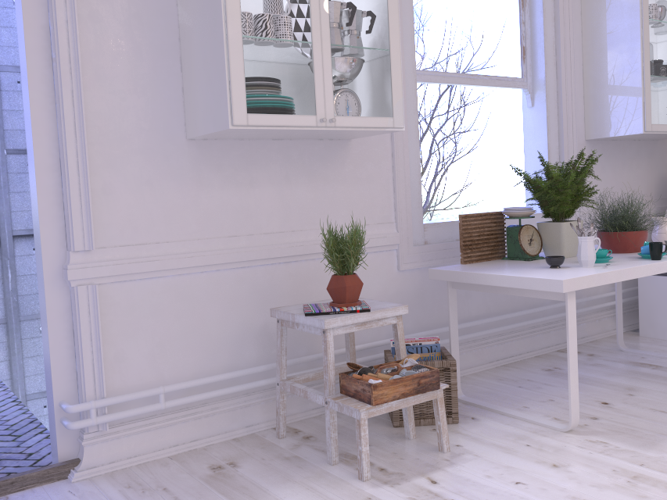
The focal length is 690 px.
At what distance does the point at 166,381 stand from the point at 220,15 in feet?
4.66

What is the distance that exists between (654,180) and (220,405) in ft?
11.2

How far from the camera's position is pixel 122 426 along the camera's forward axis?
8.77 feet

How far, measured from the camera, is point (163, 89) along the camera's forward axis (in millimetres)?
2721

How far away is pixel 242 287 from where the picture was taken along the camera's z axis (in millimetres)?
2950

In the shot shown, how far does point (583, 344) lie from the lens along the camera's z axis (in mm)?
4165

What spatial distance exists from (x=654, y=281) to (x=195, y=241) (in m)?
2.87

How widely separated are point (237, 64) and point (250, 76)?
2.6 inches

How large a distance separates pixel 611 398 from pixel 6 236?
15.0 feet

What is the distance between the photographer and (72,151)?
252 centimetres

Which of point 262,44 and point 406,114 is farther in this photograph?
point 406,114

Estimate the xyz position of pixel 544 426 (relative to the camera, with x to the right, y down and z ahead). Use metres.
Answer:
(0.85, 0.71, 2.81)

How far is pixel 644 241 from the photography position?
3.15 m

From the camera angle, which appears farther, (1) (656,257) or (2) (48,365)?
(1) (656,257)

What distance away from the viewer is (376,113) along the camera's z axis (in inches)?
111

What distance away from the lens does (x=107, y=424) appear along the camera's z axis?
2598mm

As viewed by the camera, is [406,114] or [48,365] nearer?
[48,365]

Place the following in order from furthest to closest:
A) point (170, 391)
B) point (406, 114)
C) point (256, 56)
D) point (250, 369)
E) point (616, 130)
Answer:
point (616, 130) > point (406, 114) > point (250, 369) > point (170, 391) > point (256, 56)

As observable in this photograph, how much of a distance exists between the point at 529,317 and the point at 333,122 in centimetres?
197

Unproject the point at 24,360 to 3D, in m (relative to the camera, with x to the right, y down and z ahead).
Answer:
(-2.48, 0.89, 5.60)

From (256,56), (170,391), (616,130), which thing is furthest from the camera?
(616,130)

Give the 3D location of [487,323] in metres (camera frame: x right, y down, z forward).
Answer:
(0.85, 0.41, 3.82)

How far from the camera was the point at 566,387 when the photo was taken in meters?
3.32
